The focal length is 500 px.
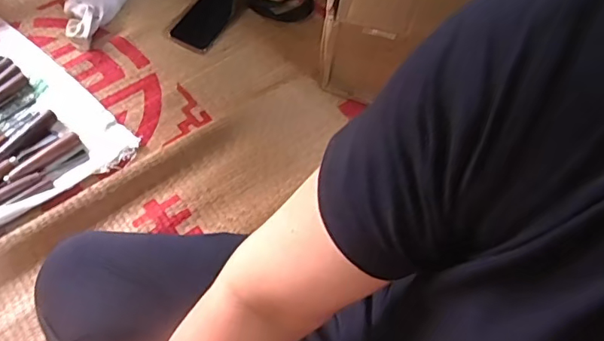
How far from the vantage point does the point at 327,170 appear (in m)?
0.292

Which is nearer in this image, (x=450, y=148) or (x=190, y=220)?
(x=450, y=148)

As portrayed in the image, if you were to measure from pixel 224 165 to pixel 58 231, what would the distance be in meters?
0.236

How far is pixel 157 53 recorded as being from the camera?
0.779 metres

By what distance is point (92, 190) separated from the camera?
0.620 m

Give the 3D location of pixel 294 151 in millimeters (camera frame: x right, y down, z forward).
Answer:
(-16, -29, 733)

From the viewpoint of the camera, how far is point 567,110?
181 mm

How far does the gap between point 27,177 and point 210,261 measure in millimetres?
306

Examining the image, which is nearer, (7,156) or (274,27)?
(7,156)

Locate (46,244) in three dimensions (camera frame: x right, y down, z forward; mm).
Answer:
(-319, 94, 587)

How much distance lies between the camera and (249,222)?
0.664 metres

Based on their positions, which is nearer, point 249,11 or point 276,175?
point 276,175

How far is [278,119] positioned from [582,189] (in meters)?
0.581

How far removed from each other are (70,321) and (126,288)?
59mm

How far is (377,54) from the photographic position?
2.323ft

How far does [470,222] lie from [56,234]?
0.529m

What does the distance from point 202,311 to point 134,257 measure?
15.3cm

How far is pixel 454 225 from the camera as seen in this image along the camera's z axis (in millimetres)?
232

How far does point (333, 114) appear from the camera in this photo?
777mm

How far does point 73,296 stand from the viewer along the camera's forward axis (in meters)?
0.455

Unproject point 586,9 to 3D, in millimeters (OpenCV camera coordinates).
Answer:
(88, -52, 177)

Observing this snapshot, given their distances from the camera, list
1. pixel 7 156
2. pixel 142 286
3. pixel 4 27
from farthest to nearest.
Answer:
pixel 4 27
pixel 7 156
pixel 142 286

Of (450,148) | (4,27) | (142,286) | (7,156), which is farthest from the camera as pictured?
(4,27)
